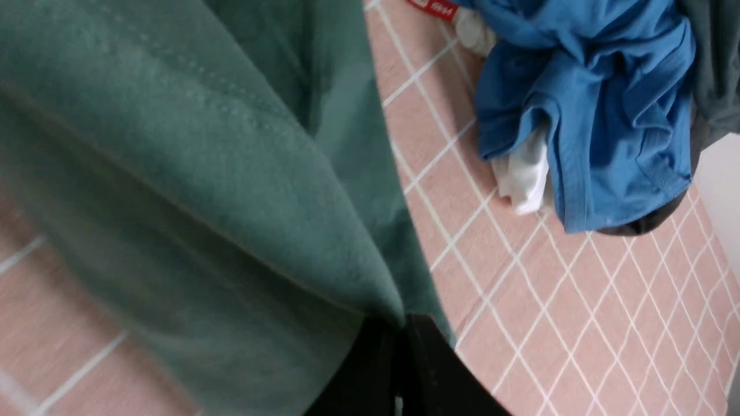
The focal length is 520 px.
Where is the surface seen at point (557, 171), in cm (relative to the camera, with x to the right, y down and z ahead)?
(10.4, -2.7, 30.9)

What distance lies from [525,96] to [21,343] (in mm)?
252

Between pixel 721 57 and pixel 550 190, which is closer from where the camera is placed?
pixel 721 57

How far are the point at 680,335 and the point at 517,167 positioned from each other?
0.303 meters

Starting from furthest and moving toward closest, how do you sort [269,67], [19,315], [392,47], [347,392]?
[392,47]
[269,67]
[19,315]
[347,392]

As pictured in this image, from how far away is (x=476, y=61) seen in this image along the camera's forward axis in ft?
1.102

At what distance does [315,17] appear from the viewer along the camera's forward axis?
0.804 ft

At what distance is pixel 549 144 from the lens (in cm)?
29.2

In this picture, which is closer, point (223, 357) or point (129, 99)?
point (129, 99)

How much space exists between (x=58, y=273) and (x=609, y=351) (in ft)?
1.242

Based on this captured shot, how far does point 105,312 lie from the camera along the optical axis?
0.204 m

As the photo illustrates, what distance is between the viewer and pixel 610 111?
0.295m

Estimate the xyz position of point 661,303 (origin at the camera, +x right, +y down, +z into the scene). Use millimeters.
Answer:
(248, 76, 466)

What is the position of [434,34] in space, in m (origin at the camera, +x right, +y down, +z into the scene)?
(0.032, -0.110, 0.316)

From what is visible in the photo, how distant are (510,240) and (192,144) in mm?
247

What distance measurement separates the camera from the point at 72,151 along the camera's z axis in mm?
178

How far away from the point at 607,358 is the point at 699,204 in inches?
8.36

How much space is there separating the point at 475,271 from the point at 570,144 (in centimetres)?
9.4

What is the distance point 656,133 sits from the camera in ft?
0.956

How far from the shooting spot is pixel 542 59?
0.943ft

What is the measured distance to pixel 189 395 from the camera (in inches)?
8.50

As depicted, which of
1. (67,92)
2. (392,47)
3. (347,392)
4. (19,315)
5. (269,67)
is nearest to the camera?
(347,392)

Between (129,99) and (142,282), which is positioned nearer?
(129,99)
